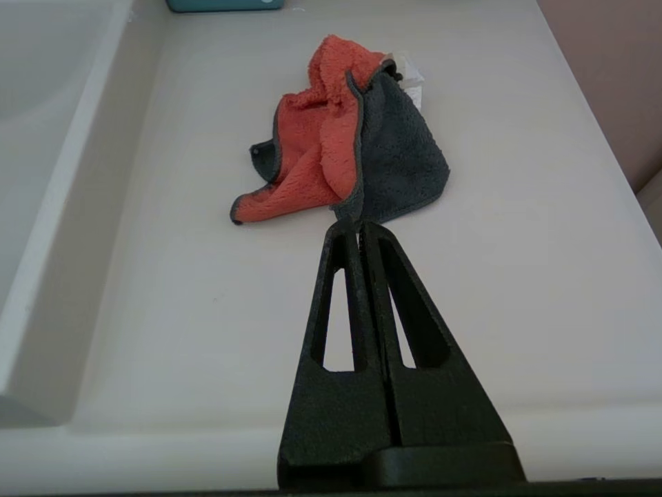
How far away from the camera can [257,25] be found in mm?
433

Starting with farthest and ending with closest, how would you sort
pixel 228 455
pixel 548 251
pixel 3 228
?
pixel 3 228 > pixel 548 251 > pixel 228 455

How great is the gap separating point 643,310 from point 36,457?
0.37 meters

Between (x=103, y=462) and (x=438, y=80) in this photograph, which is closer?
(x=103, y=462)

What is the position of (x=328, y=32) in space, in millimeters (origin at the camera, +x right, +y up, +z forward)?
(-2, 206, 423)

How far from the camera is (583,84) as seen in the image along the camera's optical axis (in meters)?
0.58

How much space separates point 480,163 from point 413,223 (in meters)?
0.08

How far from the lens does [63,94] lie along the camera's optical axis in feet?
1.37

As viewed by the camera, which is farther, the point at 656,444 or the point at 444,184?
the point at 444,184

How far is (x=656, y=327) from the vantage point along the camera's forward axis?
27.0cm

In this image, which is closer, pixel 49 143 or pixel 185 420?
pixel 185 420

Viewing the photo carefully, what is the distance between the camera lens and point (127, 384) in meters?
0.26

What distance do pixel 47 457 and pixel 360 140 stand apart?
26.2cm

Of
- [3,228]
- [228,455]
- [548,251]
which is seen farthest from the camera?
[3,228]

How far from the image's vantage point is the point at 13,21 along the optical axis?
0.38 m

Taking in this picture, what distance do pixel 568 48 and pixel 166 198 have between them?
50.7cm

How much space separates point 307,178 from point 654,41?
51.3 centimetres

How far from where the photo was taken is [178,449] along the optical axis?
0.778 ft

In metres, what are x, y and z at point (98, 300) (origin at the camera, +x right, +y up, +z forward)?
(-0.152, -0.034, 0.289)

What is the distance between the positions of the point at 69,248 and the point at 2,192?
197 mm

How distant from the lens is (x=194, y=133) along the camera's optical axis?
36.3 cm

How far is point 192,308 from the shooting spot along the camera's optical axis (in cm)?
28.5

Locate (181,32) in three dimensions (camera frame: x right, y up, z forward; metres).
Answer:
(-0.146, 0.211, 0.432)
